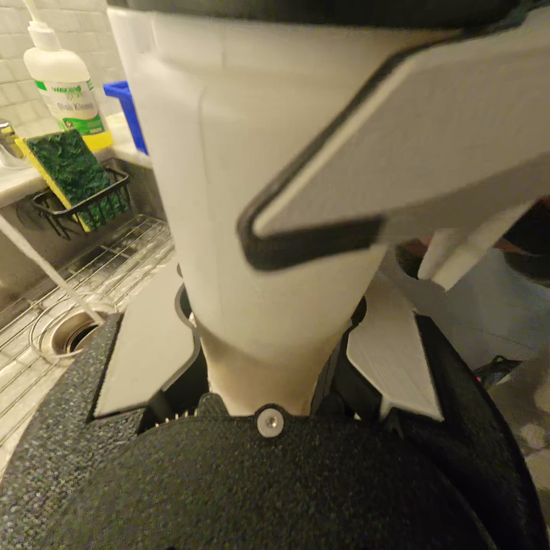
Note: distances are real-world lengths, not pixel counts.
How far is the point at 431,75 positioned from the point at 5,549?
9.6 cm

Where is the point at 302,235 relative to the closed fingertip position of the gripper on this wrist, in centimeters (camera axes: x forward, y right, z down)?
(-10.9, 0.5, 0.7)

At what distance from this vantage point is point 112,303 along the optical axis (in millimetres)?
434

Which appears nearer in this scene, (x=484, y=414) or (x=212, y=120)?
(x=212, y=120)

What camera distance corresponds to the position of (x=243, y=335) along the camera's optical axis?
76 millimetres

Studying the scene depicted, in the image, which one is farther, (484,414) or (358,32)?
(484,414)

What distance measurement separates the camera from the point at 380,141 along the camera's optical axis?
31 mm

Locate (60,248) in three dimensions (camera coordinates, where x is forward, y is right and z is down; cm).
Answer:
(44.6, -41.5, -5.1)

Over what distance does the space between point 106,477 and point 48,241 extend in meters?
0.55

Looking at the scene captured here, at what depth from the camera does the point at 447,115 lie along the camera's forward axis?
0.101ft

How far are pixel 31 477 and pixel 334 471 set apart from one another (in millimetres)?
61

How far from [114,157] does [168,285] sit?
1.723 ft

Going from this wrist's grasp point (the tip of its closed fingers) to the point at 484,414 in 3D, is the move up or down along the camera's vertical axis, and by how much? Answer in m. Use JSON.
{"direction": "down", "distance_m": 0.049}

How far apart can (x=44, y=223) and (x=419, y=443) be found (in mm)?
577

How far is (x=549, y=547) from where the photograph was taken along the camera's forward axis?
4.1 cm

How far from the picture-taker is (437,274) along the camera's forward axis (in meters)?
0.07

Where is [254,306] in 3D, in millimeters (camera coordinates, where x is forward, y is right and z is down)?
(65, -6, 9)

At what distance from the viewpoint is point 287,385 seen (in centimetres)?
10.2

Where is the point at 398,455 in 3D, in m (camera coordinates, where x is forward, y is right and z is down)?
(0.047, 0.025, 0.037)

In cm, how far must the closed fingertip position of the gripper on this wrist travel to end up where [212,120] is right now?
11.7

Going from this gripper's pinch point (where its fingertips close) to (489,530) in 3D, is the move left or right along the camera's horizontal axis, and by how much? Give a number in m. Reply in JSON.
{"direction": "right", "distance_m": 0.038}

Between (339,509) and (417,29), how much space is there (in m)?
0.07

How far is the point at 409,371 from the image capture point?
0.220 ft

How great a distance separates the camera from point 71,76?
1.226ft
